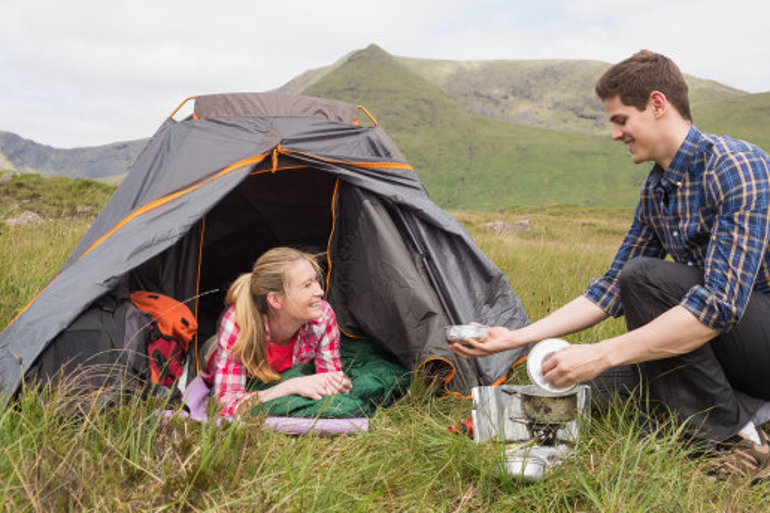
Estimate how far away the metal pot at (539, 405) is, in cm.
263.2
